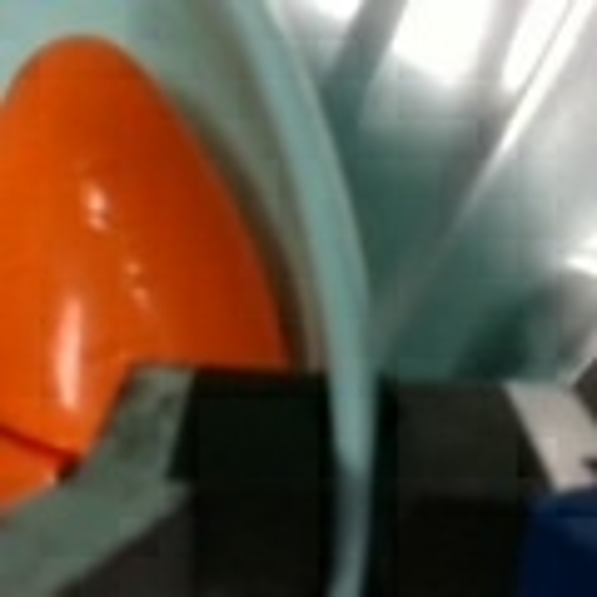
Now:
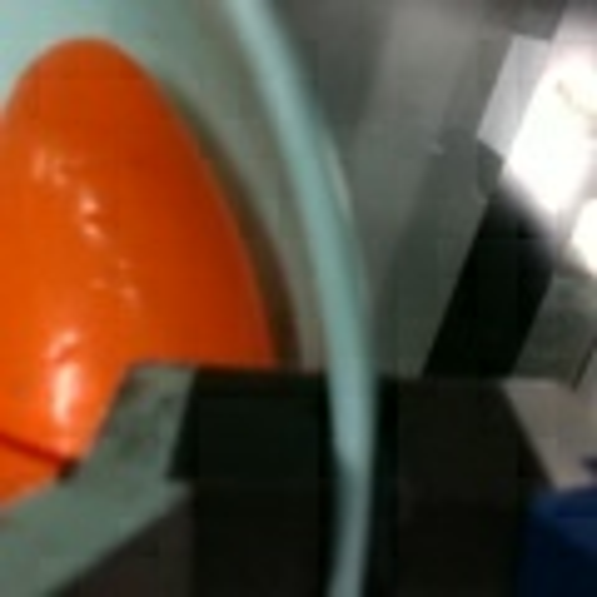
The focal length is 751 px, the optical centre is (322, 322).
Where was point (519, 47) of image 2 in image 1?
out of view
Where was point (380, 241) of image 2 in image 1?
out of view
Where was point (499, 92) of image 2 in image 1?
out of view
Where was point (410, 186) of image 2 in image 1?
out of view
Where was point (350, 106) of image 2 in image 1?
out of view
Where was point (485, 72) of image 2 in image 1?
out of view
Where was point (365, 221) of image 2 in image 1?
out of view
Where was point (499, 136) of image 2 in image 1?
out of view
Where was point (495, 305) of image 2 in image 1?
out of view
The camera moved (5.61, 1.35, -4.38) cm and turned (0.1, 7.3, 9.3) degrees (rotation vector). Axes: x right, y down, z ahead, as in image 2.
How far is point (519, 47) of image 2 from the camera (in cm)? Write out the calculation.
Match in image 1: out of view, so can't triangulate
Depth by eye ≈ 16.6 cm
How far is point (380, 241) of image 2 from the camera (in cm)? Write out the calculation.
Match in image 1: out of view, so can't triangulate
Depth by eye ≈ 19.4 cm
